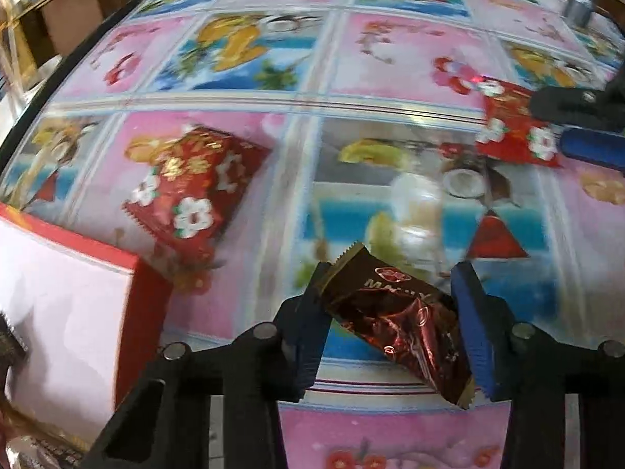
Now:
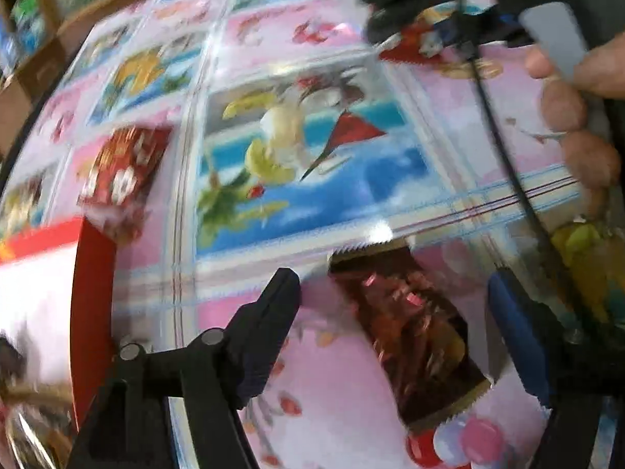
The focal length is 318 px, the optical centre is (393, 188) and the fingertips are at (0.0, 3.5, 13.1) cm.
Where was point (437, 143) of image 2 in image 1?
[570, 281]
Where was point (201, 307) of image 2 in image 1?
[287, 414]
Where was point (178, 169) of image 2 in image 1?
[272, 212]
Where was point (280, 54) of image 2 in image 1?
[416, 92]
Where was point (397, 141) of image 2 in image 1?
[536, 268]
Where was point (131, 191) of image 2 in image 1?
[204, 229]
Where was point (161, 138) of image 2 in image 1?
[254, 160]
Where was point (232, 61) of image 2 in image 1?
[354, 77]
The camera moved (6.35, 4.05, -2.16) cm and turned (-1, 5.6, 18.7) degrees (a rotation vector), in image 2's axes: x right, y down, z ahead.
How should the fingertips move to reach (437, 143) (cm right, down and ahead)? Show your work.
Same point in image 1: (570, 281)
Lens distortion: too large to triangulate
Estimated depth ≈ 17.2 cm
Right of the camera = (x - centre x) · depth / focal length = (437 - 393) · 17.2 / 318 = 2.4 cm
Down from the camera = (y - centre y) · depth / focal length = (143 - 188) · 17.2 / 318 = -2.4 cm
Offset = (right, down, depth) - fingertips = (2.4, -2.4, 17.2) - (0.0, 3.5, 13.1) = (2.4, -5.9, 4.1) cm
Between the fingers? no
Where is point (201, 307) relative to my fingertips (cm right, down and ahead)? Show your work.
Same point in image 1: (287, 414)
Lens distortion: too large to triangulate
Estimated depth ≈ 11.2 cm
Right of the camera ≈ -8.3 cm
Down from the camera ≈ 5.1 cm
Offset = (right, down, depth) - fingertips = (-8.3, 5.1, 11.2) - (0.0, 3.5, 13.1) = (-8.3, 1.6, -1.9) cm
Between the fingers? no
